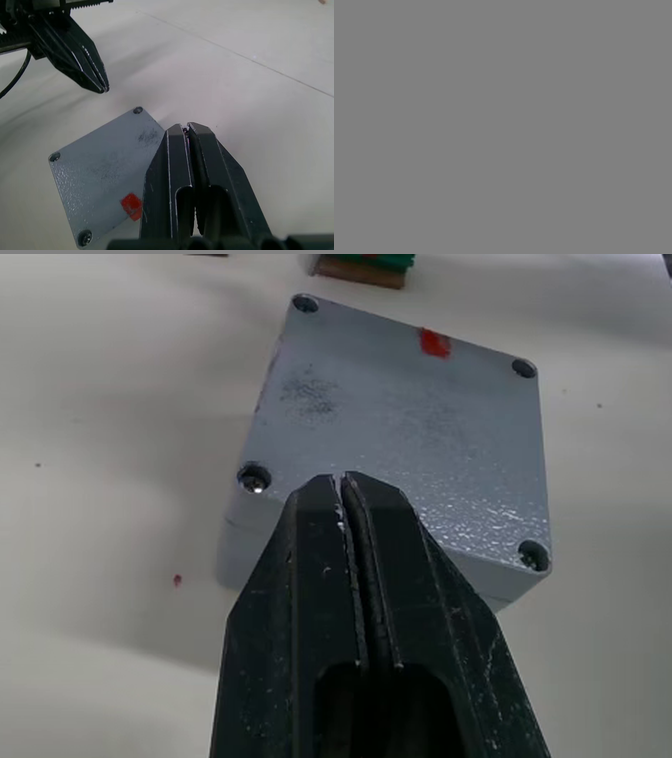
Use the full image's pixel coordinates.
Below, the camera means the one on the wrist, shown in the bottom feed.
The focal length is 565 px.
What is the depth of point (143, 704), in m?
0.13
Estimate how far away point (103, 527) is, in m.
0.15
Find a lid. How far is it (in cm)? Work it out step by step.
Location: (400, 411)
Edges: (263, 389), (544, 473)
Apparent span = √((544 − 263)² + (473 − 389)²) = 293 px
Actual span ≈ 7.4 cm
Distance = focal length × actual span / apparent span = 565 × 7.4 / 293 = 14.3 cm
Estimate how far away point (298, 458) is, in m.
0.13
